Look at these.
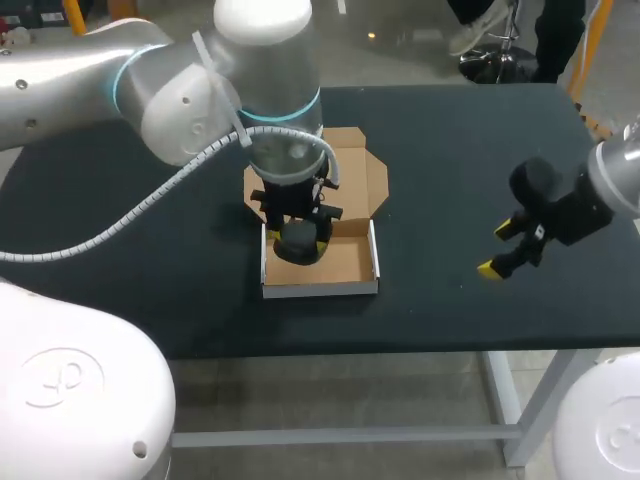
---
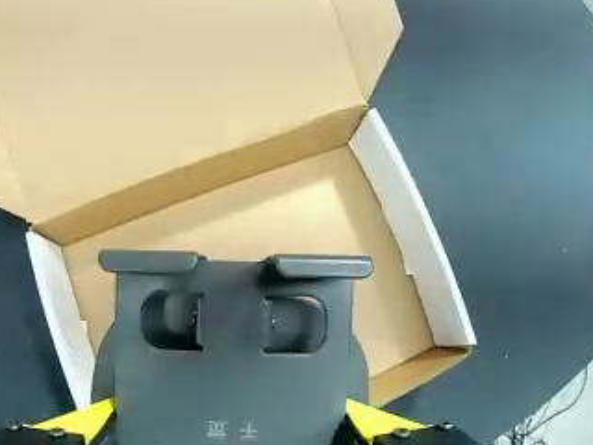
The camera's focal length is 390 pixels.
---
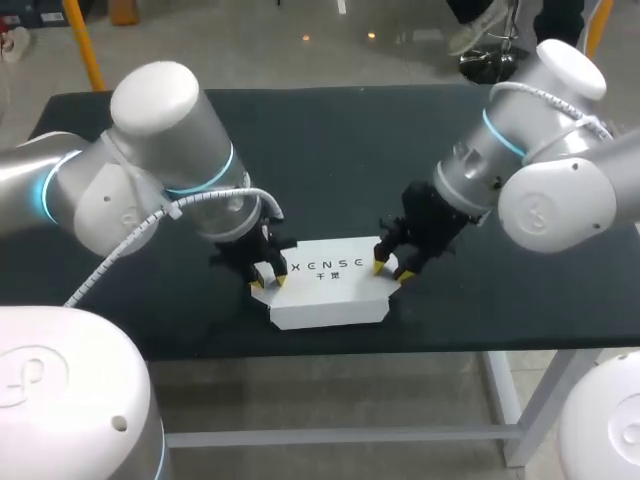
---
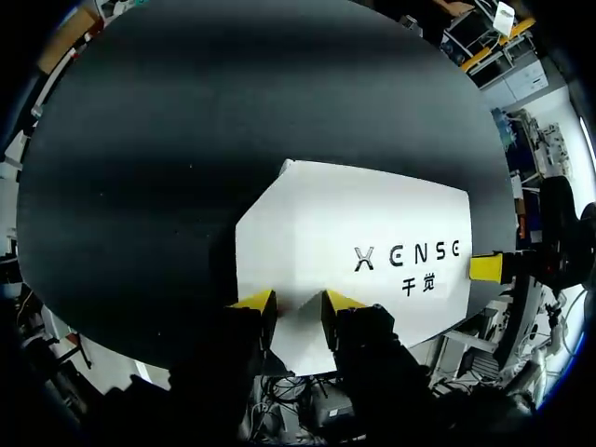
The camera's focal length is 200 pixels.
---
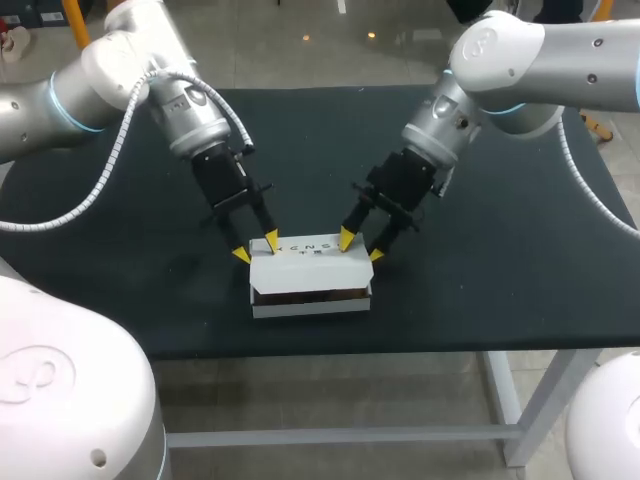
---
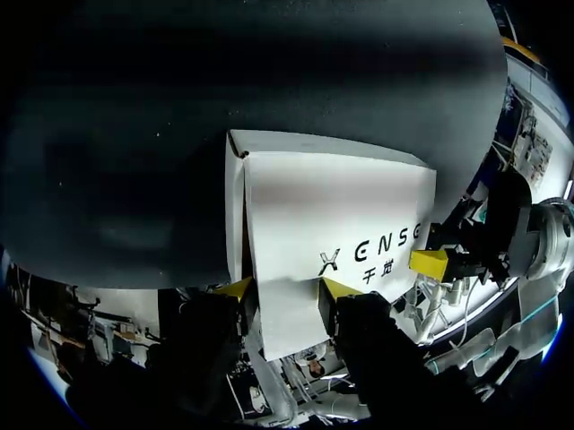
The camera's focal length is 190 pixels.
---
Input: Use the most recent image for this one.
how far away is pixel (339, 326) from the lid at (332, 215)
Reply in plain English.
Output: As the crow flies, the lid at (332, 215) to pixel (339, 326) is 5.8 cm.
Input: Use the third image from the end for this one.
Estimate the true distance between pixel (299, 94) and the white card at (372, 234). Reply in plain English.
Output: The real-world distance between pixel (299, 94) and the white card at (372, 234) is approximately 14.6 cm.
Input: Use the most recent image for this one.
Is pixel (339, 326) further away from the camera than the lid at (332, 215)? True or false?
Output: False.
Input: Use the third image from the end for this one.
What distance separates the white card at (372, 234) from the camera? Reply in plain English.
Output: Measured from the camera, the white card at (372, 234) is 11.5 cm away.
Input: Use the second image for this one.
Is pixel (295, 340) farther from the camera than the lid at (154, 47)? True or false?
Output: False.
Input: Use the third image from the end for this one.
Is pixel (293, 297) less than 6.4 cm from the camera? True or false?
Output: False.
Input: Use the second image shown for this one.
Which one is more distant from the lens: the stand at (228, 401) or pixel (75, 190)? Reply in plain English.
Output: Checking the stand at (228, 401) against pixel (75, 190), the farther from the camera turns out to be pixel (75, 190).
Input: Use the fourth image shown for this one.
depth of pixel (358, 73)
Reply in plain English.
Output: Pixel (358, 73) is at a depth of 18.7 cm.
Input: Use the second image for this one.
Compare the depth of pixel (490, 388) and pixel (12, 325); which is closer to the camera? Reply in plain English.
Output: Of the two, pixel (490, 388) and pixel (12, 325), the one nearest the camera is pixel (12, 325).
